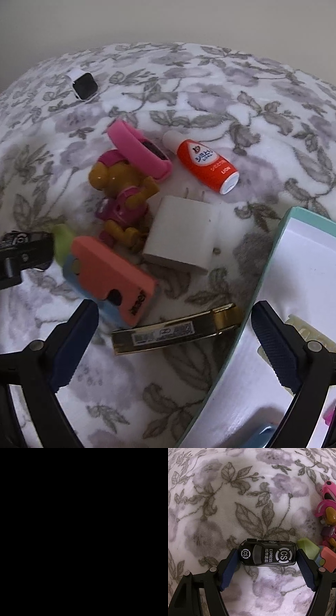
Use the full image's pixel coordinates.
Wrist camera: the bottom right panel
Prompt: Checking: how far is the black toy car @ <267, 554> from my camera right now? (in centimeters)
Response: 10.1 cm

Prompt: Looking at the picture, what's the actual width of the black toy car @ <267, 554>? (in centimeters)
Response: 3.0 cm

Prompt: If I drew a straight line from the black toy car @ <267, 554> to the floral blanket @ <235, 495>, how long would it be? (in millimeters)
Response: 95 mm

